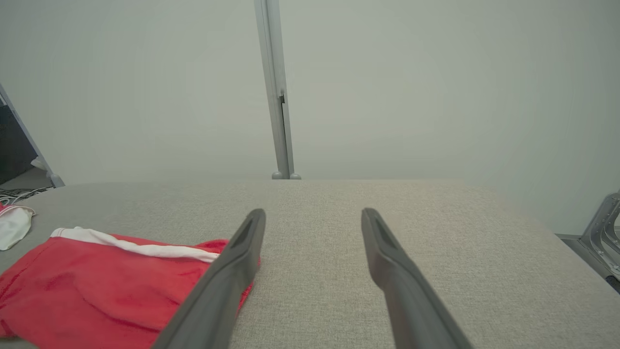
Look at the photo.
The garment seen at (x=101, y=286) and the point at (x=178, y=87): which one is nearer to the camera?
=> the garment seen at (x=101, y=286)
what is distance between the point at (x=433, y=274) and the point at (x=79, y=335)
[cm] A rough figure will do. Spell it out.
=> thirty-six centimetres
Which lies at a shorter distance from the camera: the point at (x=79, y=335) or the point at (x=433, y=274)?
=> the point at (x=79, y=335)
